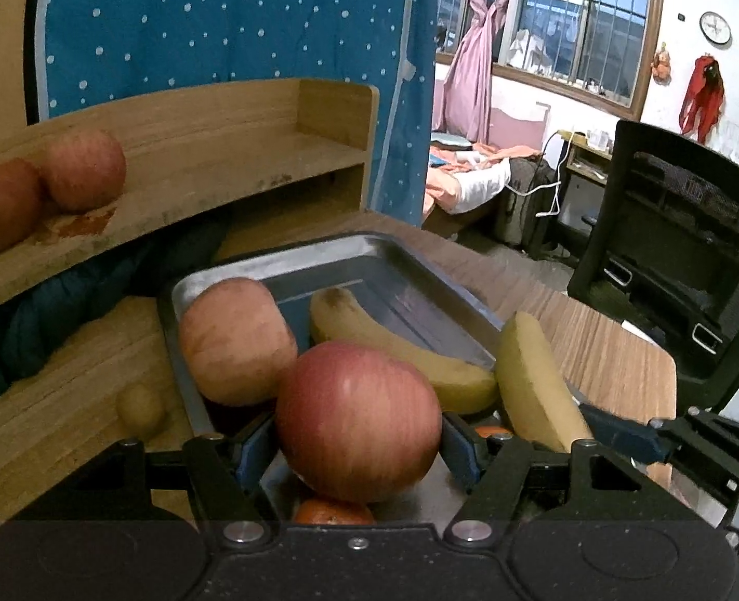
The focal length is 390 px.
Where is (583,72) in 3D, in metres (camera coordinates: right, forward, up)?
(1.297, 1.791, 1.397)

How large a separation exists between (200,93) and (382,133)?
0.880 ft

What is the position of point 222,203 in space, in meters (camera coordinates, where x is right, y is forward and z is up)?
(-0.109, 0.271, 0.074)

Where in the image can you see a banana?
(396, 352)

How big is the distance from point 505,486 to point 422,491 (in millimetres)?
109

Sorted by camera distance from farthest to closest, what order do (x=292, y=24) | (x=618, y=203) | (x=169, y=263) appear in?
(x=618, y=203), (x=292, y=24), (x=169, y=263)

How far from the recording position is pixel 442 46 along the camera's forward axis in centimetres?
227.2

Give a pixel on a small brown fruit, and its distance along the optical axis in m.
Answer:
[140,409], 0.160 m

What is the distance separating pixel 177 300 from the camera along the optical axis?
0.806 feet

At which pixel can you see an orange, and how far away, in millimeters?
[332,511], 125 millimeters

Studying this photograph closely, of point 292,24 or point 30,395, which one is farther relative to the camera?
point 292,24

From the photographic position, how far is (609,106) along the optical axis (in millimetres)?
1718

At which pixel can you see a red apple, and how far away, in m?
(358, 422), 0.120 m

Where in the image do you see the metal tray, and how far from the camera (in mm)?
(458, 300), 276 mm

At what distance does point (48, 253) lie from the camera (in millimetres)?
177

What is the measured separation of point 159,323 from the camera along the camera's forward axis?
239 millimetres

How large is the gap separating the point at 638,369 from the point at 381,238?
24.7cm

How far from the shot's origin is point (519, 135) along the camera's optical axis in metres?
2.136

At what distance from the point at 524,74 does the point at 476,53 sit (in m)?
0.318

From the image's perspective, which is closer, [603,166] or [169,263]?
[169,263]

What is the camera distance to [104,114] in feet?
0.792

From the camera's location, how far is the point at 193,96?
0.306 m

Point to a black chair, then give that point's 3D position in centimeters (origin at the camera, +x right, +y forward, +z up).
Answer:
(675, 258), at (61.3, 59.7, 9.6)
